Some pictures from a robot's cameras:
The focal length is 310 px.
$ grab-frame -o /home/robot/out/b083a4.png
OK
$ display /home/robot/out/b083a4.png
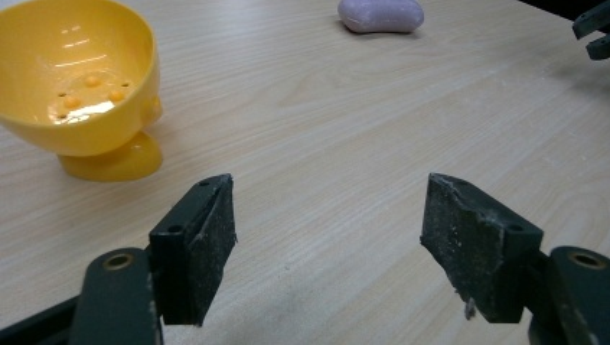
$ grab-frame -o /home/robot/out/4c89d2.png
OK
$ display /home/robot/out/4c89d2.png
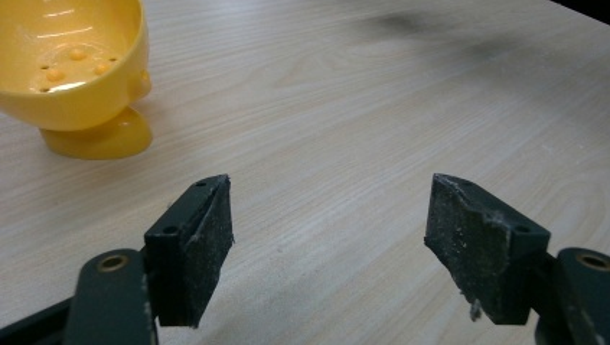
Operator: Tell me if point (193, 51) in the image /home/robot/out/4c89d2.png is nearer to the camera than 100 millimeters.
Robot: No.
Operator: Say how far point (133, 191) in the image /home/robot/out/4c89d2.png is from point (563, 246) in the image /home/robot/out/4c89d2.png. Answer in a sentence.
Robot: It's about 228 millimeters.
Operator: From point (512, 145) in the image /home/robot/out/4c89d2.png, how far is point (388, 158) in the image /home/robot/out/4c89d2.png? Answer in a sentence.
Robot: The distance is about 104 millimeters.
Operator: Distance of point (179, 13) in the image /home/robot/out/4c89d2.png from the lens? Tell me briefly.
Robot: 276 millimeters, roughly.
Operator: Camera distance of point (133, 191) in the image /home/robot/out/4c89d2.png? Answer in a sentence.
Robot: That's 151 millimeters.
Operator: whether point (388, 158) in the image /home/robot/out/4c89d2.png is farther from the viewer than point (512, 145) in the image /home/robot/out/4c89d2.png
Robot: No.
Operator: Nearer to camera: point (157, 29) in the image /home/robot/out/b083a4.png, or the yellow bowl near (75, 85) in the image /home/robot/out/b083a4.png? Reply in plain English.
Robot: The yellow bowl near (75, 85) in the image /home/robot/out/b083a4.png, by the look of it.
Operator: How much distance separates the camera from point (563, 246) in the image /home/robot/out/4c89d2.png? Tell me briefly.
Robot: 171 millimeters.
